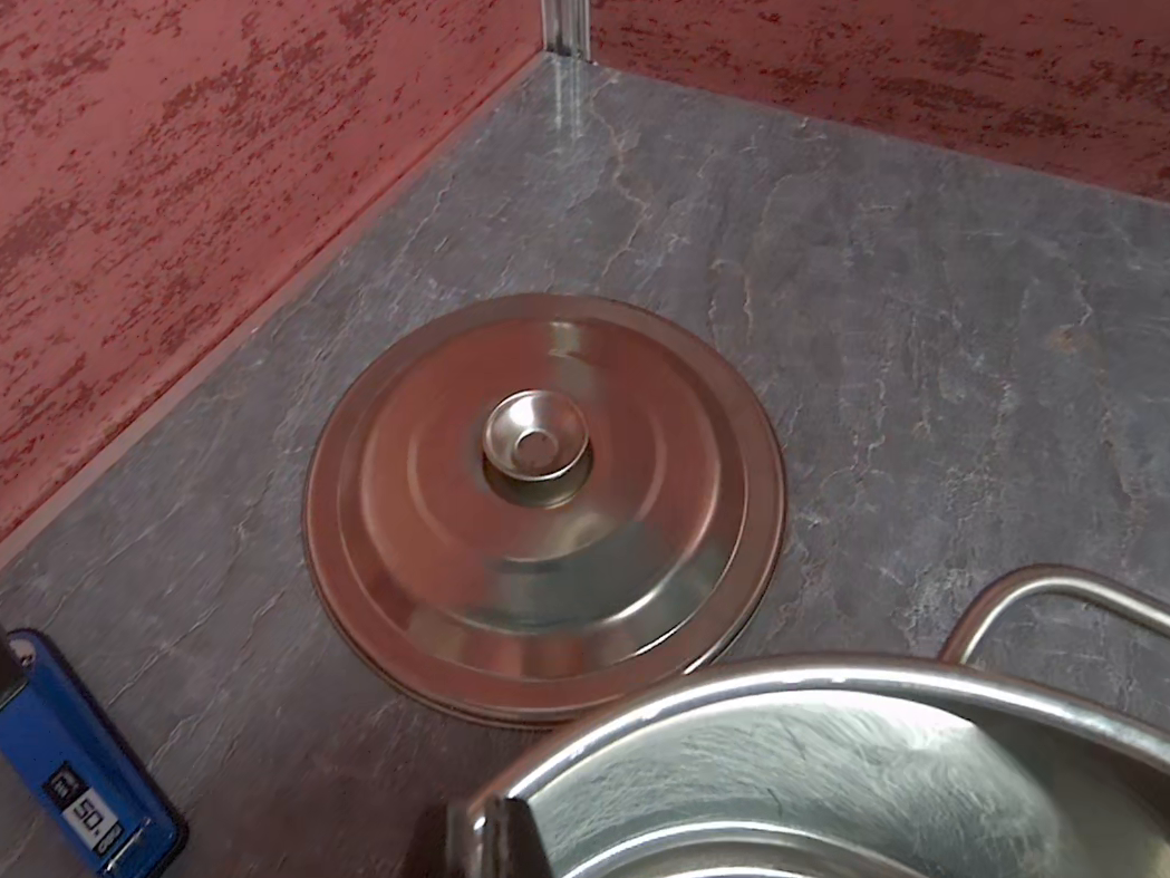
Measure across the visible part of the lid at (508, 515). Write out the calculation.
Real size ≈ 26.2 cm
Edges: (320, 591), (764, 414)
Apparent size = √((764 − 320)² + (591 − 414)²) = 478 px
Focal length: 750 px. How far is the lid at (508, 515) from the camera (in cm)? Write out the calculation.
Distance = focal length × real size ÷ apparent size = 750 × 26.2 ÷ 478 = 41.1 cm
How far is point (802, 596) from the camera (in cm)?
36.6
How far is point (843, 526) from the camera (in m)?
0.384
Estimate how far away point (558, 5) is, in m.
0.725
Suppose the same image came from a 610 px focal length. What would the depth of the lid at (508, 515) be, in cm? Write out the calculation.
Distance = focal length × real size ÷ apparent size = 610 × 26.2 ÷ 478 = 33.4 cm
